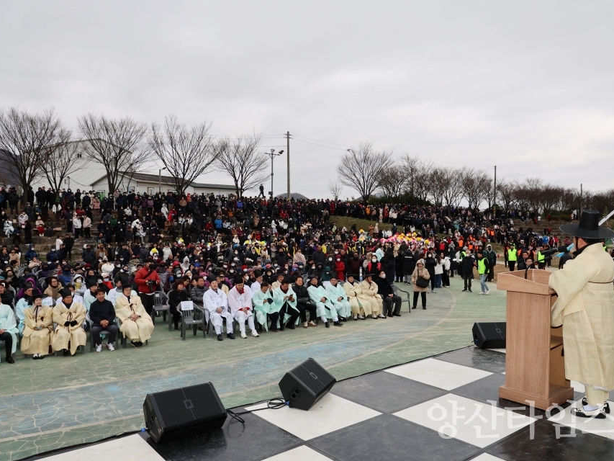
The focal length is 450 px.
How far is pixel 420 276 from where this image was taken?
515 inches

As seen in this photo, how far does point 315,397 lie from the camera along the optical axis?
467 centimetres

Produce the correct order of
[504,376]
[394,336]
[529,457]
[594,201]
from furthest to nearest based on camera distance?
[594,201]
[394,336]
[504,376]
[529,457]

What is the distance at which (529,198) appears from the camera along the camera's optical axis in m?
59.6

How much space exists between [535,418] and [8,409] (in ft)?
19.3

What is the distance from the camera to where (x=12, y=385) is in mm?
6395

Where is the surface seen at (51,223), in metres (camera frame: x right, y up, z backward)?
(-11.55, 0.31, -20.05)

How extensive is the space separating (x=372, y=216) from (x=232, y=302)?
25.2 m

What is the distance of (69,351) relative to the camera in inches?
325

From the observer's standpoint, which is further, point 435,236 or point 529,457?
point 435,236

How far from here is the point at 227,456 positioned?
3772mm

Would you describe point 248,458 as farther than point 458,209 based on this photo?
No

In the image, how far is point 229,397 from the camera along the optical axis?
5452 mm

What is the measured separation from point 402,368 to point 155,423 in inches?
136

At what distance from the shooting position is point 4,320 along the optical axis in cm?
813

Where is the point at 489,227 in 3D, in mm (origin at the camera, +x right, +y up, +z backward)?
(13864, 187, -34226)

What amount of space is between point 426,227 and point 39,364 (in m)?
26.5

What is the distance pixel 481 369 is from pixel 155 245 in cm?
1441

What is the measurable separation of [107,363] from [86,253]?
9.12 metres

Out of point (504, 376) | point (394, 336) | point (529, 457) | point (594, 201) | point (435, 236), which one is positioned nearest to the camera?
point (529, 457)

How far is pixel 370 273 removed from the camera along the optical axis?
13120 mm

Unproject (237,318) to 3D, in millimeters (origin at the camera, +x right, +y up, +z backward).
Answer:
(-1503, -1899, -9597)

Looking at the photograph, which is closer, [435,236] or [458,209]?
[435,236]
